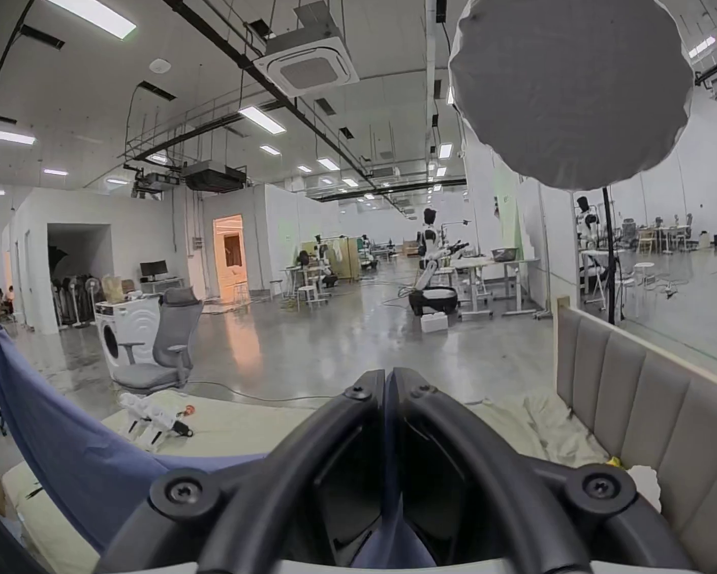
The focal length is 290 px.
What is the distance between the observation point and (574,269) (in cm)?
209.0

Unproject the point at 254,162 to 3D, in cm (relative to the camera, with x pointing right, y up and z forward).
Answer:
(-300.3, 334.6, 728.0)

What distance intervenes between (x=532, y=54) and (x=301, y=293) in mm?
6253

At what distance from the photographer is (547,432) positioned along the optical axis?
720 mm

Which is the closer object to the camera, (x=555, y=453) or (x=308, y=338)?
(x=555, y=453)

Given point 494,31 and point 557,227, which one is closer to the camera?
point 494,31

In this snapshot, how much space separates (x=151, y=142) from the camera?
587.1cm

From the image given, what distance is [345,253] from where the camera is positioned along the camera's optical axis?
23.793 feet

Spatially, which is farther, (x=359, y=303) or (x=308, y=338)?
(x=359, y=303)

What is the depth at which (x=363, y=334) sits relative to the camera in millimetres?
3783

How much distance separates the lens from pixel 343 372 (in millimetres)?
2692

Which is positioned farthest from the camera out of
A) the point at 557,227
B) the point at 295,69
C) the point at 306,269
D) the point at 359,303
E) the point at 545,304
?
the point at 306,269

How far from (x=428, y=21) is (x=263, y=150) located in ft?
19.21

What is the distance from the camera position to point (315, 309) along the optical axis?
5560 mm

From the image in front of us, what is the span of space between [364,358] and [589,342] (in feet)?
8.16

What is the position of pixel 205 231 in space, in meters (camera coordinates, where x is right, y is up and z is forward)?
(-4.347, 1.425, 7.352)

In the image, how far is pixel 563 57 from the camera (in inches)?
19.37

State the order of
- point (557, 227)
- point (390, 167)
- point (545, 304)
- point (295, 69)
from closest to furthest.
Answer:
point (557, 227), point (295, 69), point (545, 304), point (390, 167)

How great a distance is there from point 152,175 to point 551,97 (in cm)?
831.0

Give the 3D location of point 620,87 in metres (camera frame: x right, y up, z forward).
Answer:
(0.746, 0.554, 0.447)

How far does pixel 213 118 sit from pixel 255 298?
4.72 m

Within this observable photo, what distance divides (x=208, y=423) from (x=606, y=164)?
72.72 inches

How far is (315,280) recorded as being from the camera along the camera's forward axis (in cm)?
647.6
